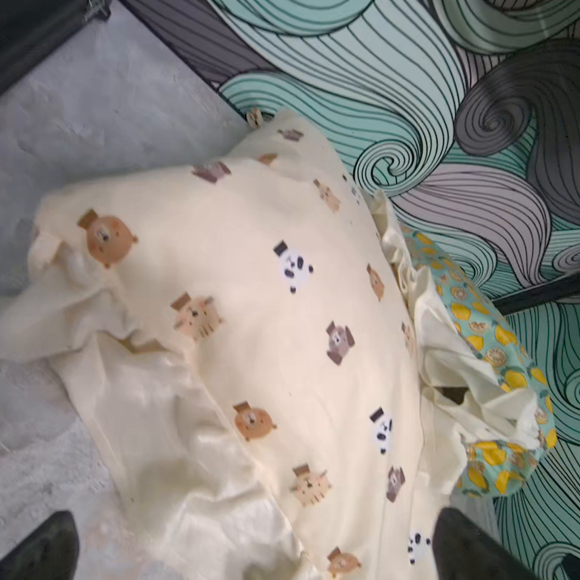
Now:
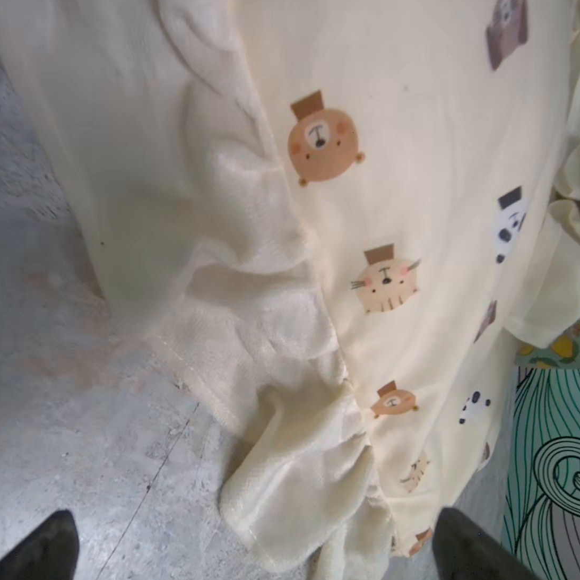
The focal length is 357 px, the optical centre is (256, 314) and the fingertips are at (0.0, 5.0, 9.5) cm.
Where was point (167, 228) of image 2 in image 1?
[170, 484]
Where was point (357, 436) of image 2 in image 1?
out of view
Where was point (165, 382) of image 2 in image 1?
out of view
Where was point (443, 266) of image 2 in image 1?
[347, 462]
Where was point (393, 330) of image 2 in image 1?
[324, 514]
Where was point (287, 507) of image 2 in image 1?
out of view
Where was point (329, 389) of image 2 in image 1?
[292, 562]
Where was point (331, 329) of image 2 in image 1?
[284, 518]
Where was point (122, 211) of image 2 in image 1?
[142, 472]
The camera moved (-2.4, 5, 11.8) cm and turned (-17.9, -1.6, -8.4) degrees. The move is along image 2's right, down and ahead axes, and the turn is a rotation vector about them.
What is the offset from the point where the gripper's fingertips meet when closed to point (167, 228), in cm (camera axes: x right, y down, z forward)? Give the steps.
Same point in image 1: (170, 484)
Lens distortion: small, but non-square pixels can throw off triangulation
Depth ≈ 15.3 cm
Right of the camera ≈ -3.8 cm
Down from the camera ≈ -3.5 cm
Offset = (right, down, depth) - fingertips = (-3.8, -3.5, 15.3) - (0.0, 5.0, 9.5) = (-3.8, -8.5, 5.8) cm
Between the fingers? no
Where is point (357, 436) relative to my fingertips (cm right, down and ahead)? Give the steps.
Same point in image 1: out of view, so can't triangulate
Depth ≈ 21.7 cm
Right of the camera ≈ 6.1 cm
Down from the camera ≈ 6.9 cm
Offset = (right, down, depth) - fingertips = (6.1, 6.9, 21.7) - (0.0, 5.0, 9.5) = (6.1, 1.9, 12.2) cm
Between the fingers? no
